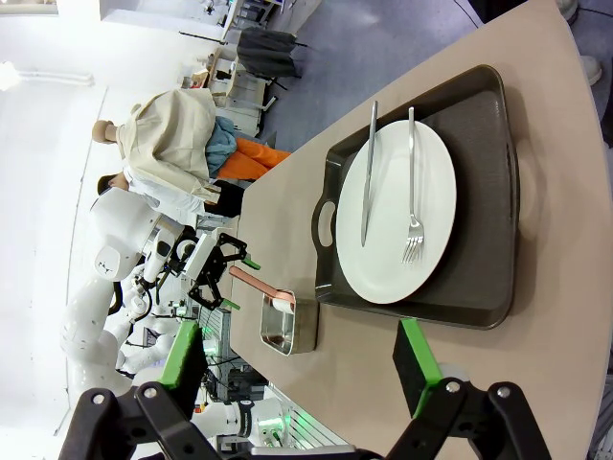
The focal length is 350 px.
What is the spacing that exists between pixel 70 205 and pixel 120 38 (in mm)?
2354

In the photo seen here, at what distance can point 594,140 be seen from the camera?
0.777 feet

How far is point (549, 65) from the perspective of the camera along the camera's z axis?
0.918 ft

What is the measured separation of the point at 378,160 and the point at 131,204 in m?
0.431

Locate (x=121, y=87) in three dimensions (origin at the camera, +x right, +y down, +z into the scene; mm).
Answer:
(-2720, -2165, 4246)

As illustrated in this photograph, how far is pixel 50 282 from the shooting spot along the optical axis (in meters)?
3.744

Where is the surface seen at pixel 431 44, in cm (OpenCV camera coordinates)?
(65.2, -101.3, 156.9)

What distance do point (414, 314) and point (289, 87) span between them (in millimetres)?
3576

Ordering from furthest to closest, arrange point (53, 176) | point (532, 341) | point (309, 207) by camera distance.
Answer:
point (53, 176), point (309, 207), point (532, 341)

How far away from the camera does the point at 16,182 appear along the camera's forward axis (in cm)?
356.1

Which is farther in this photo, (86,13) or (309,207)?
(86,13)

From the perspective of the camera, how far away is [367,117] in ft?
1.987

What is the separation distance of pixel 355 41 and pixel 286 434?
2520 mm

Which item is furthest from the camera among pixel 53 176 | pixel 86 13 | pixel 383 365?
pixel 53 176

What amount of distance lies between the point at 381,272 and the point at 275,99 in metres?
3.869

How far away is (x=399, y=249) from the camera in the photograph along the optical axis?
1.500 feet

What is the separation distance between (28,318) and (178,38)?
4.304m

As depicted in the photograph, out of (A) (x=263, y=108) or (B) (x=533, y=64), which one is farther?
(A) (x=263, y=108)

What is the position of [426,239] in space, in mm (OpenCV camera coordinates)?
(146, 3, 412)

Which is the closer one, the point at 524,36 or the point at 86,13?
the point at 524,36

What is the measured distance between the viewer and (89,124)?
13.313 feet

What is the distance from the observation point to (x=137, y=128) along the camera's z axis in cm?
180.1

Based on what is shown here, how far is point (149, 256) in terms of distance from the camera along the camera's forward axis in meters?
0.568
